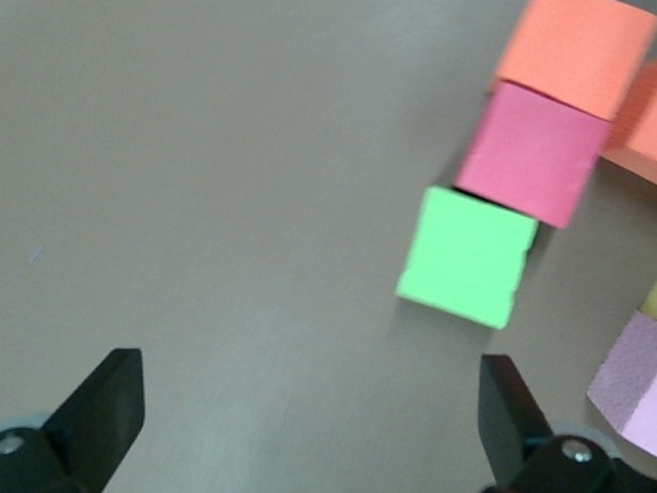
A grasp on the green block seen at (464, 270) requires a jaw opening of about 0.058 metres.
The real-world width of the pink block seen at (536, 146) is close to 0.061 metres.
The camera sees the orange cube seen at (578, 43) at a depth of 0.299 metres.
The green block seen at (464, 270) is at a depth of 0.298 metres.
